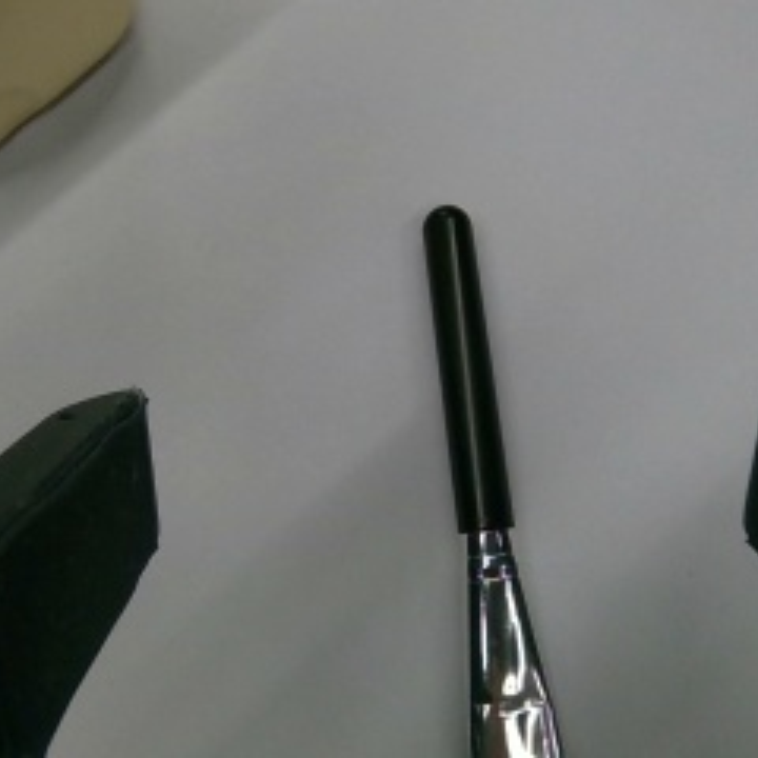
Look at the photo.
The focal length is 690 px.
to get centred horizontally in the frame, the shiny metal ferrule needs to go left.
To get the shiny metal ferrule at x=497, y=623 to the position of the dark handle at x=450, y=247, move it in camera terms 0.3 in to the left, 3.1 in up and 0.7 in forward.
